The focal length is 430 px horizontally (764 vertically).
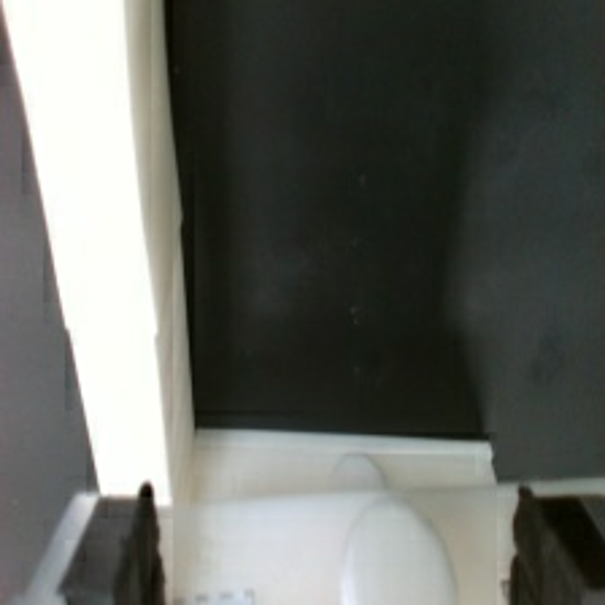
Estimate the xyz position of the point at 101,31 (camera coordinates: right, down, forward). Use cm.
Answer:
(-3.8, -2.8, 8.0)

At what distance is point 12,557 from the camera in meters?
0.18

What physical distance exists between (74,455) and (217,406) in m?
0.06

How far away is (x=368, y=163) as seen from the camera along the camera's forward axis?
124mm

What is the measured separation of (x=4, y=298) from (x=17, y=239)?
0.051 feet

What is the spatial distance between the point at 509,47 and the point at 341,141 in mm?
46

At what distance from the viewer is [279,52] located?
11.2 cm

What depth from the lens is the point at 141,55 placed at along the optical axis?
3.59 inches

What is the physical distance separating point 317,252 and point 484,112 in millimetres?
53

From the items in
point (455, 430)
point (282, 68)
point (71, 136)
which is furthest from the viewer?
point (455, 430)

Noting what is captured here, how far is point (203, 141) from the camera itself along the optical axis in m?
0.12

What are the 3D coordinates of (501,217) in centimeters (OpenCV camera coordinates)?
(6.0, -1.4, 13.2)

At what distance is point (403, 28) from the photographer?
11.1 cm

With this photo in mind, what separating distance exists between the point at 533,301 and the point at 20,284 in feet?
0.55

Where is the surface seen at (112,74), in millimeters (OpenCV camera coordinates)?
(-38, -24, 83)

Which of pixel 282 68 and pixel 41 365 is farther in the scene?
pixel 41 365

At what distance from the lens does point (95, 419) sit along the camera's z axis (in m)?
0.12

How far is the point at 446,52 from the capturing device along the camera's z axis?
114 mm

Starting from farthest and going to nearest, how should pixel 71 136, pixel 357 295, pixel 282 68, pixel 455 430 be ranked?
pixel 455 430
pixel 357 295
pixel 282 68
pixel 71 136

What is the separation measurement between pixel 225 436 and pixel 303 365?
3.5 centimetres

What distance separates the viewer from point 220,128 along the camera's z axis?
119mm

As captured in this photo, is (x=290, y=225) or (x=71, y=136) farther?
(x=290, y=225)

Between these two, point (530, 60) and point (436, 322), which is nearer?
point (530, 60)
